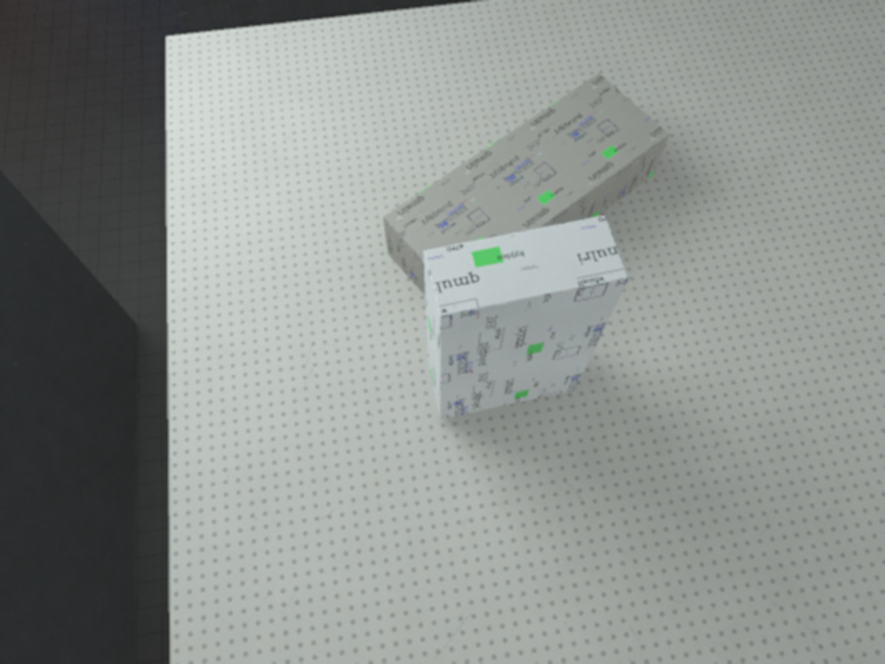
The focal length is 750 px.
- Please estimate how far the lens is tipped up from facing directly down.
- 24 degrees
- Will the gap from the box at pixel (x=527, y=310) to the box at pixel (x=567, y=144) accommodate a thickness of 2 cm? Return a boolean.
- true
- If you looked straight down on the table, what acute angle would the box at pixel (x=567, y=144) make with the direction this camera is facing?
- 51 degrees
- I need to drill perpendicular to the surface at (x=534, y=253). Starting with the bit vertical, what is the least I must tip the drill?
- 0 degrees
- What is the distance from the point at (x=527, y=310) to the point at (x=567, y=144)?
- 24 cm
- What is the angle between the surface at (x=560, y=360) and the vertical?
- 0 degrees
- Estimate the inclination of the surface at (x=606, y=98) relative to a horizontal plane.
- 0 degrees
